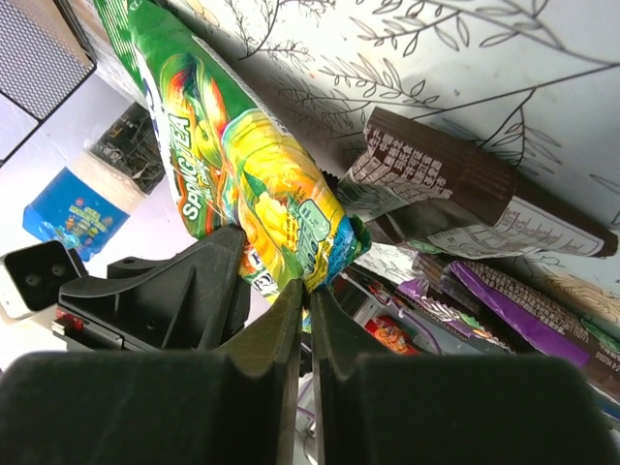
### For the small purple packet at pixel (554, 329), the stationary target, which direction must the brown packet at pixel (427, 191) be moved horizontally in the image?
right

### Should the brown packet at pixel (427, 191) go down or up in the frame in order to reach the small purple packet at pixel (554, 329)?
down

